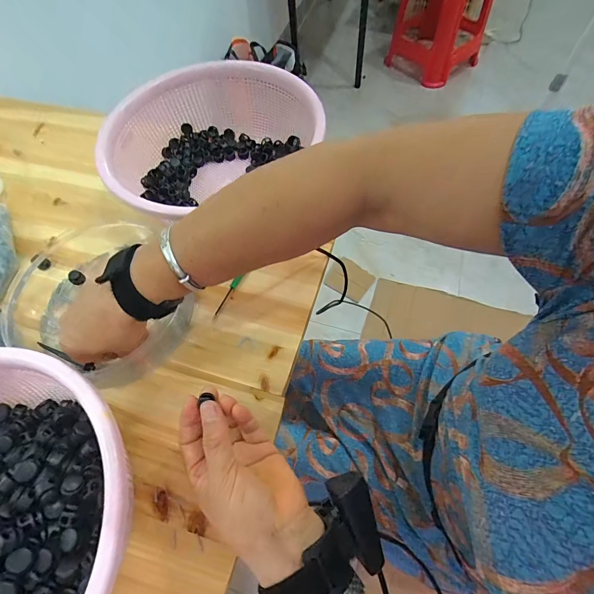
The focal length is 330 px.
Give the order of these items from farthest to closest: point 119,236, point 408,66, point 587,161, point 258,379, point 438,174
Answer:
point 408,66 → point 119,236 → point 258,379 → point 438,174 → point 587,161

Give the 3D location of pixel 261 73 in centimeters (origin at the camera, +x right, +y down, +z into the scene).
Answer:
(-5.0, -31.3, 47.0)

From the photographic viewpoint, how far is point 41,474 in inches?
11.05

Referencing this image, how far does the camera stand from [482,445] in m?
0.28

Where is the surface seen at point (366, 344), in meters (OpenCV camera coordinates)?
(0.135, 0.092, 0.648)

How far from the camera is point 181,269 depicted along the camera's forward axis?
26.1 cm

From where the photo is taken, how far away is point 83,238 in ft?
1.57

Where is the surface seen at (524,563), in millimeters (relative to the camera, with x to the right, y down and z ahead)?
(140, 164, 206)

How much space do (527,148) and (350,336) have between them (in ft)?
3.57

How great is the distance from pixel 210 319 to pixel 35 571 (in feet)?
0.84

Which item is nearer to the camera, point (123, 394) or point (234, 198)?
point (234, 198)

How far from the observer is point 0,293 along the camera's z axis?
0.44m

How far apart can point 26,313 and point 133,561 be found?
324 mm

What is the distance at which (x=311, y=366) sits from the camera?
652 millimetres

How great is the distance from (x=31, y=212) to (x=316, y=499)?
2.060 feet

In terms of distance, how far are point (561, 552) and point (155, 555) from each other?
0.32 meters

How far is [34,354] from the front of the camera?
292 millimetres

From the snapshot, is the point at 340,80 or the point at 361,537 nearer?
the point at 361,537

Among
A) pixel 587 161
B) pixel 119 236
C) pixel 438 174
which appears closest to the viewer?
pixel 587 161

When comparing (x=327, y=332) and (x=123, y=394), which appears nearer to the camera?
(x=123, y=394)

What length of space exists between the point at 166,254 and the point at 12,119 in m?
0.63

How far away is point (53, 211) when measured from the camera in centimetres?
50.9

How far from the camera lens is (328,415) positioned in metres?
0.64
